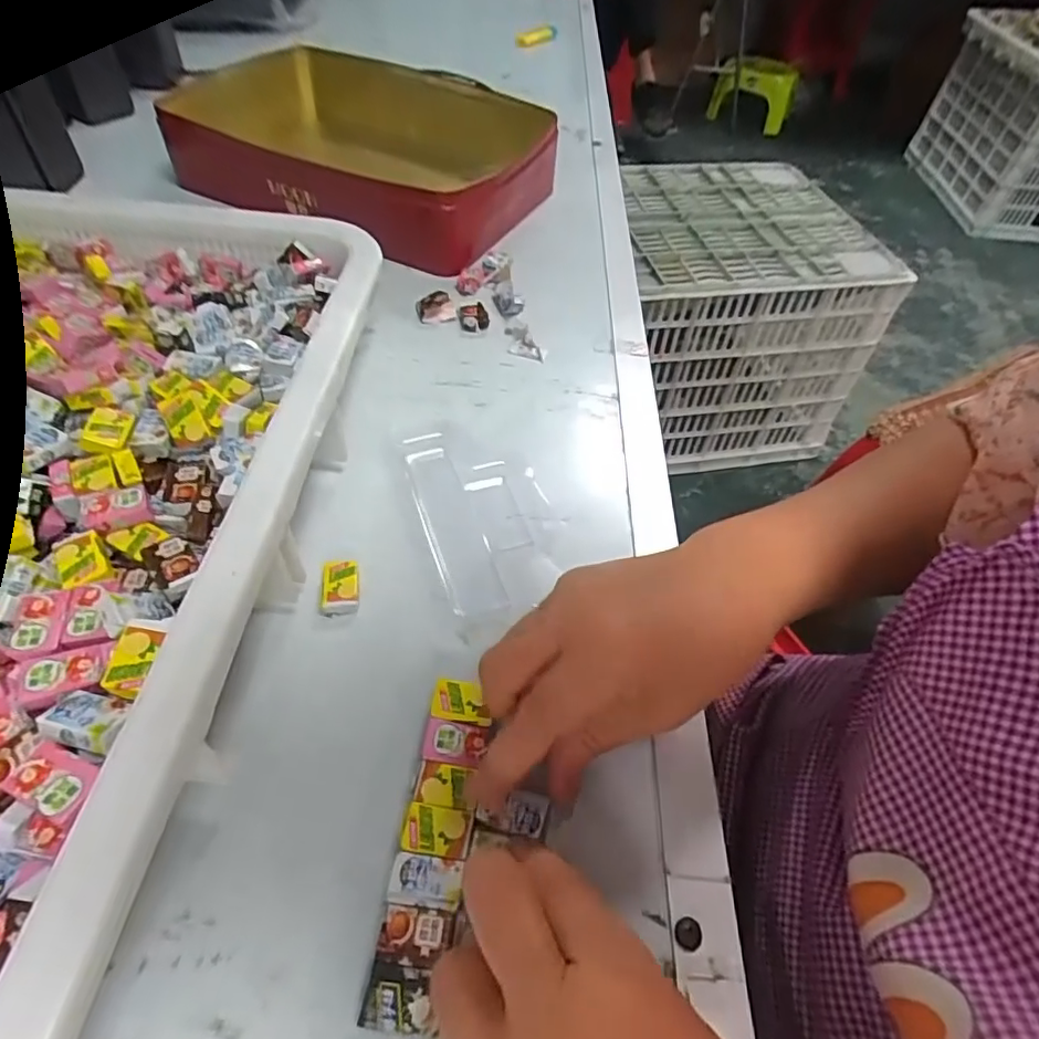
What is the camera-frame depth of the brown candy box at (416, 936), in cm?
21.0
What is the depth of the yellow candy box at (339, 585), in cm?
30.1
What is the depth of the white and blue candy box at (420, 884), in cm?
22.1
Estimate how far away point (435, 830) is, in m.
0.230
